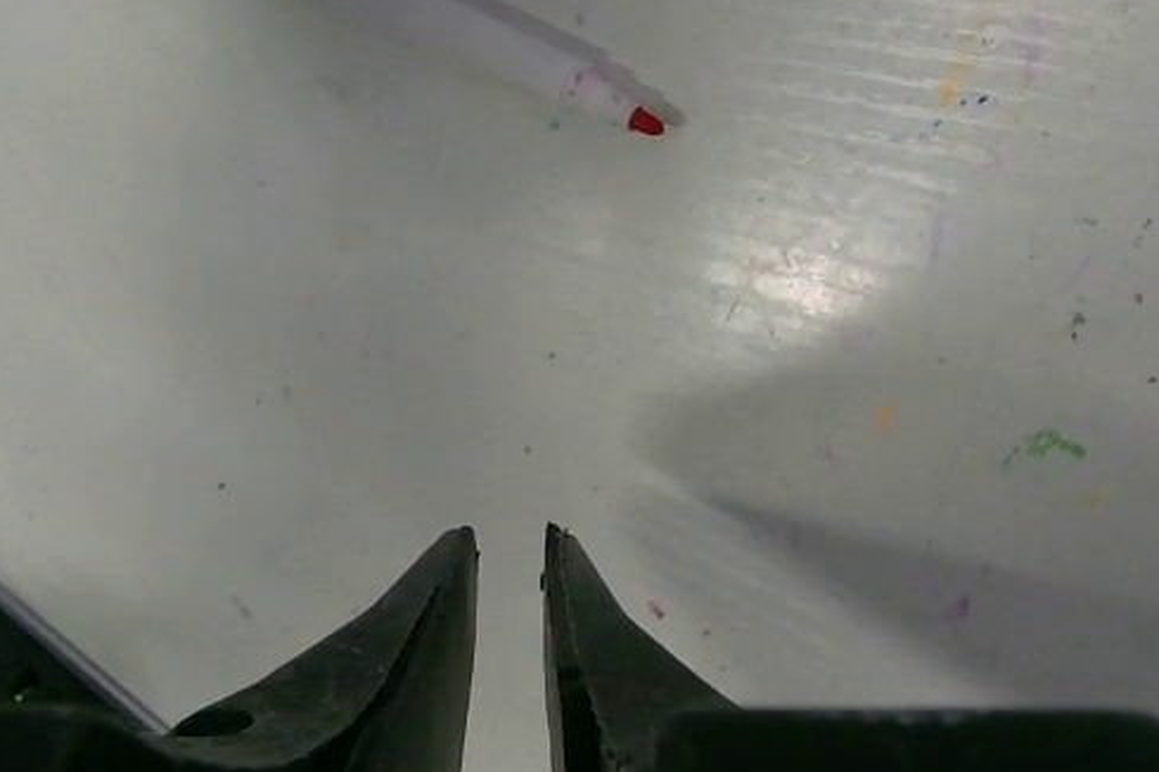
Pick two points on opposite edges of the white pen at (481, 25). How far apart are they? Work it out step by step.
Actual size ≈ 1.1 cm
Opposite edges: (466, 57), (494, 0)
Size in the image = sqrt((494 - 466)^2 + (57 - 0)^2) = 64 px
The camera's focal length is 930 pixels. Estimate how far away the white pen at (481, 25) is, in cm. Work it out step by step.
Distance = focal length * actual size / size in the image = 930 * 1.1 / 64 = 16.0 cm
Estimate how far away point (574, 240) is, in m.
0.166
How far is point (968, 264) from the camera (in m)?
0.128
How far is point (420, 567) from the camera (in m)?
0.122
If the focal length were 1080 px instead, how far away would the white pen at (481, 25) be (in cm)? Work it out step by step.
Distance = focal length * actual size / size in the image = 1080 * 1.1 / 64 = 18.6 cm
